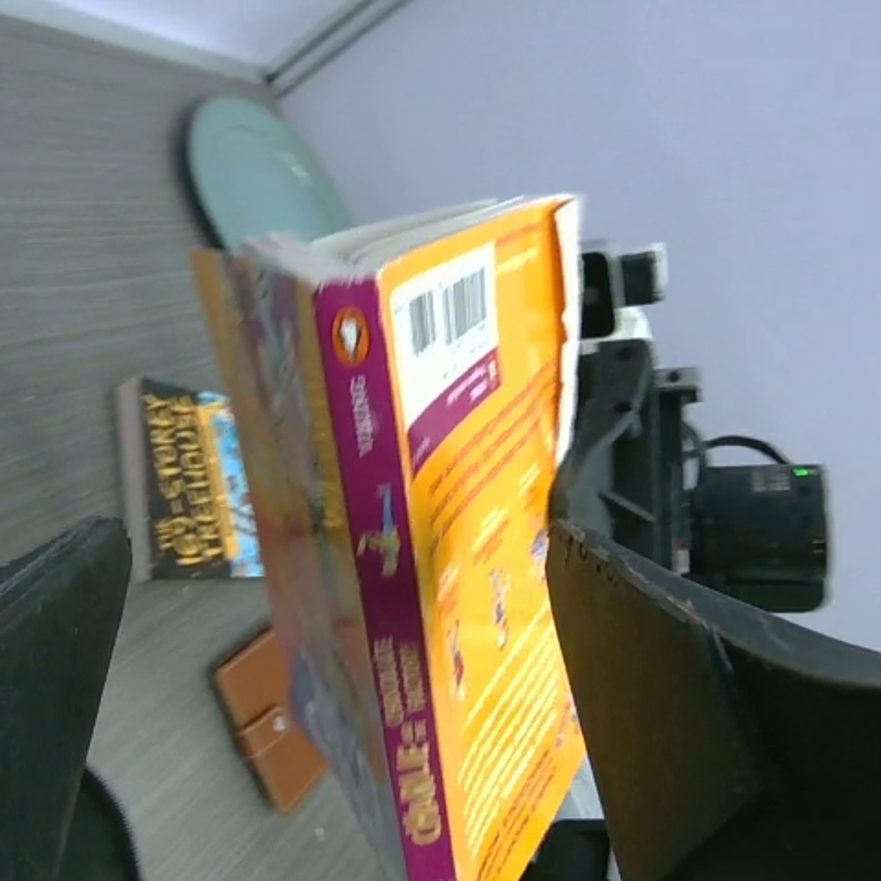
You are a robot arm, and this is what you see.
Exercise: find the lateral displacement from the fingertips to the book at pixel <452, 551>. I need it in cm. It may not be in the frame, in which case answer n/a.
2.6 right

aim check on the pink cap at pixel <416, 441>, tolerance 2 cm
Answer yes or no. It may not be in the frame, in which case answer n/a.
n/a

